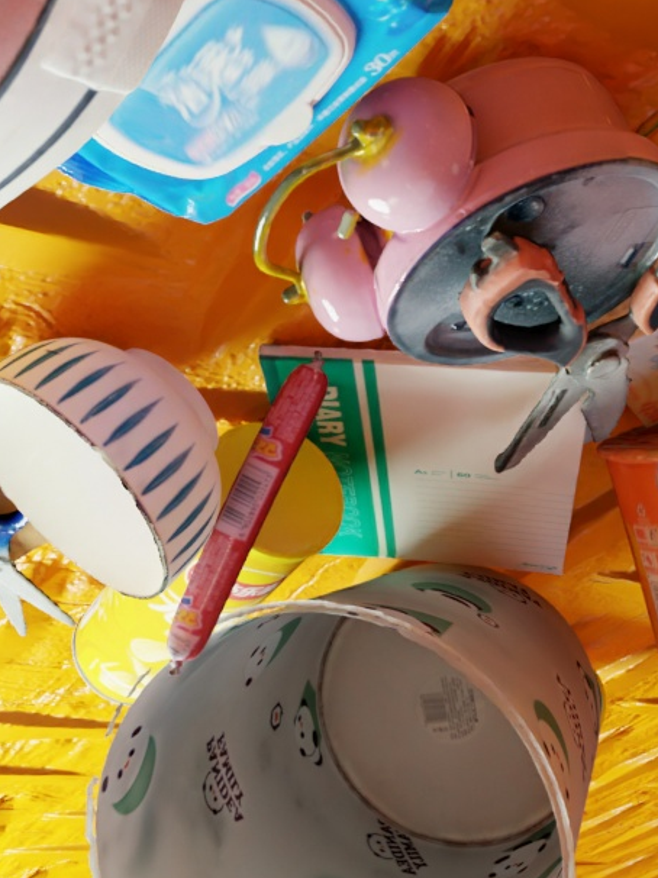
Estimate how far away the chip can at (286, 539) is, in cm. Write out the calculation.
Edges: (311, 441), (108, 701)
Physical span across the line of sight ≈ 17.2 cm
Span in the image = √((311 − 108)² + (701 − 441)²) = 330 px
Focal length ≈ 1330 px
Distance from the camera = focal length × physical span ÷ span in the image = 1330 × 17.2 ÷ 330 = 69.3 cm
